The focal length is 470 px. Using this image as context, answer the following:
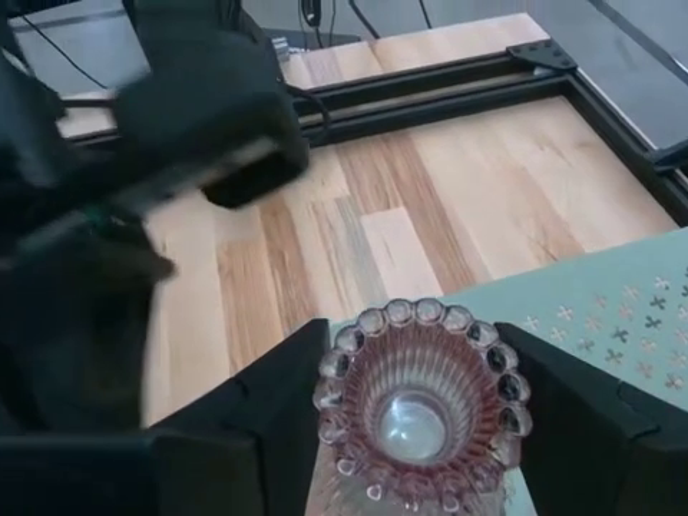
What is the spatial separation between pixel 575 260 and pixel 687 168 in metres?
0.326

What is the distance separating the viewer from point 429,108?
1.635 feet

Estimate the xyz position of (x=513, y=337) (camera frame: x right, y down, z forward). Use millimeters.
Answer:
(34, 16, 92)

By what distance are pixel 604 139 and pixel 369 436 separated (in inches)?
19.36

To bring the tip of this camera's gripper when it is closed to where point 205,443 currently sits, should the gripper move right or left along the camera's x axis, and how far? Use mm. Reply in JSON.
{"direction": "left", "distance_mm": 30}

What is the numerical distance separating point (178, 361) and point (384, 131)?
0.308m

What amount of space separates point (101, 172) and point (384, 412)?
3.52 inches

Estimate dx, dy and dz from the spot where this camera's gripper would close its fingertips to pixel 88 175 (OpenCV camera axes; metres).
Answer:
(-0.080, -0.040, 0.012)

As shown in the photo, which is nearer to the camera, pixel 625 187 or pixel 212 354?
pixel 212 354

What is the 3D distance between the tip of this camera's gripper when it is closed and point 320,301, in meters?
0.277

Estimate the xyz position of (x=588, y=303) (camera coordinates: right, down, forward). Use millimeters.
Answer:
(104, 19, 193)

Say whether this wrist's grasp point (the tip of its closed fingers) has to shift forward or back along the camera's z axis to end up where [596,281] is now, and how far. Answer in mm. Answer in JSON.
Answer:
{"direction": "forward", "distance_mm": 91}

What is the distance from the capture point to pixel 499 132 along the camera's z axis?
49.0cm

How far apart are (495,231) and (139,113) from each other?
1.166 ft

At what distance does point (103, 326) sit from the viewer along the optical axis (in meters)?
0.132

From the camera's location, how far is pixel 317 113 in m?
0.505

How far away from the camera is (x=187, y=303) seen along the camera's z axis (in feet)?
1.285

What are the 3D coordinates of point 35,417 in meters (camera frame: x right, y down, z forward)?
(-0.077, 0.040, 0.119)

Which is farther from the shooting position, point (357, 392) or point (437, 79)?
point (437, 79)

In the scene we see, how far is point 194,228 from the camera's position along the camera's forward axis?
44.0cm

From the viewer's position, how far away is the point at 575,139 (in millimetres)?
476

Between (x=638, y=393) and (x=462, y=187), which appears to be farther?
(x=462, y=187)

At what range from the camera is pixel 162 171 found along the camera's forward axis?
11.5cm

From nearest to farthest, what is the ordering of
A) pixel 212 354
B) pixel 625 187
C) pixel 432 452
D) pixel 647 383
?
1. pixel 432 452
2. pixel 647 383
3. pixel 212 354
4. pixel 625 187

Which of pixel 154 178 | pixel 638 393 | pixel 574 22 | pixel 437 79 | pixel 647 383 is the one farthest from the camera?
pixel 574 22

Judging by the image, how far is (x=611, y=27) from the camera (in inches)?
86.69

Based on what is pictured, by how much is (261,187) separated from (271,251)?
0.279 m
